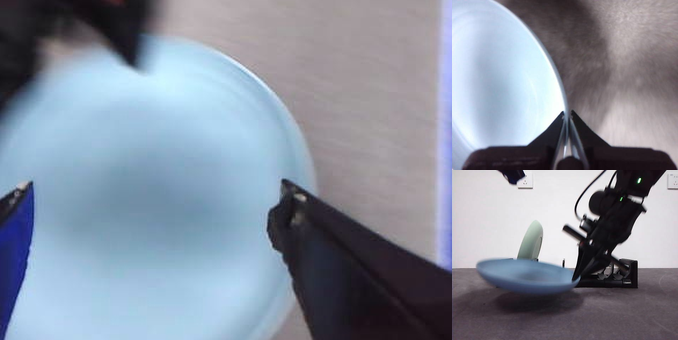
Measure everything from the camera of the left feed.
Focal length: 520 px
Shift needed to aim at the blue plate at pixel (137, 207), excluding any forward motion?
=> left: 1.2 centimetres, down: 11.1 centimetres
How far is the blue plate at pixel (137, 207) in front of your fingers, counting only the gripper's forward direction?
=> 16.8 centimetres
